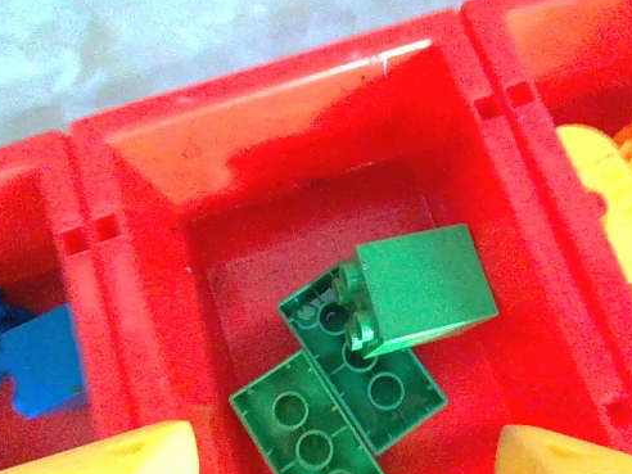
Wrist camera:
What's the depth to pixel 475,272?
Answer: 0.157 m
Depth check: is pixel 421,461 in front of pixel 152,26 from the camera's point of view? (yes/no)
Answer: Yes
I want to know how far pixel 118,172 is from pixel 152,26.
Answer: 0.132 m
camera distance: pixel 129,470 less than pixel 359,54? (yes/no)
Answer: Yes
